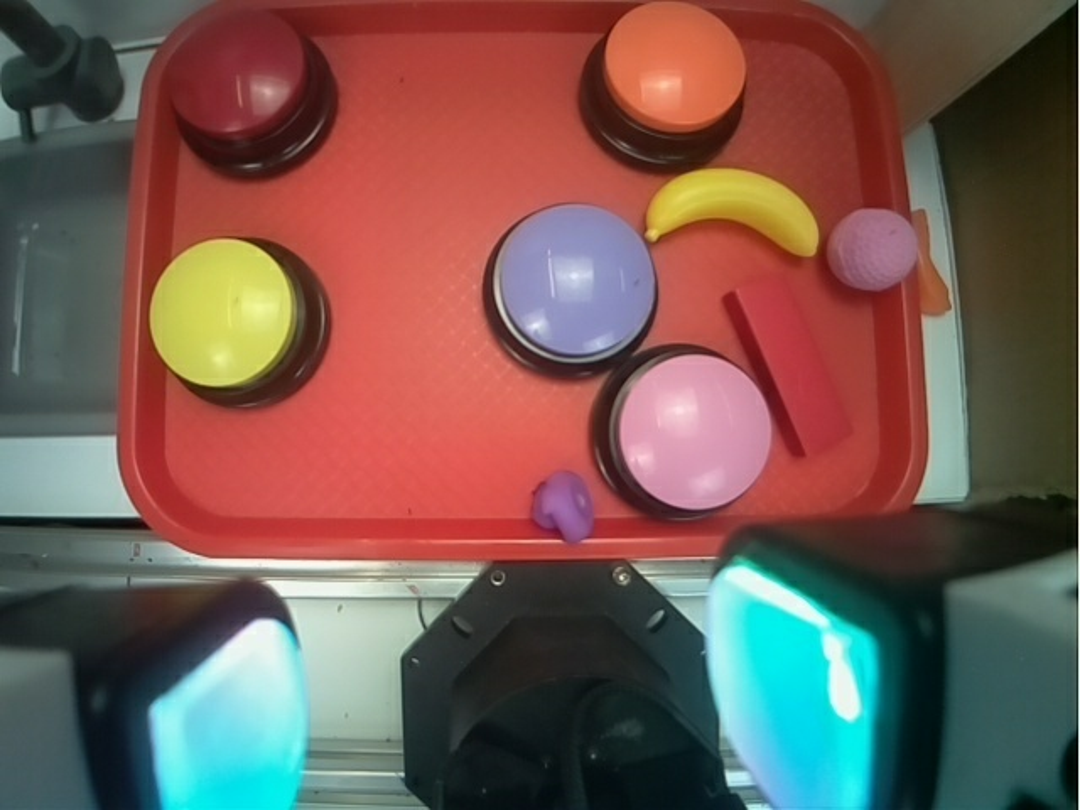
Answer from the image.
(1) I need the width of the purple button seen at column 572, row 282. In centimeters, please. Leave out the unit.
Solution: 7.8
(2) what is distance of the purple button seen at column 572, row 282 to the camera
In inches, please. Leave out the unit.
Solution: 10.0
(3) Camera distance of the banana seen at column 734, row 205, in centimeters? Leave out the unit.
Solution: 27.0
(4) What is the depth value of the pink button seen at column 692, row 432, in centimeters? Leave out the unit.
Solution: 25.3
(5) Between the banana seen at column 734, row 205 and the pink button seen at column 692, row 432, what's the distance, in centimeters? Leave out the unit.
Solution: 11.6
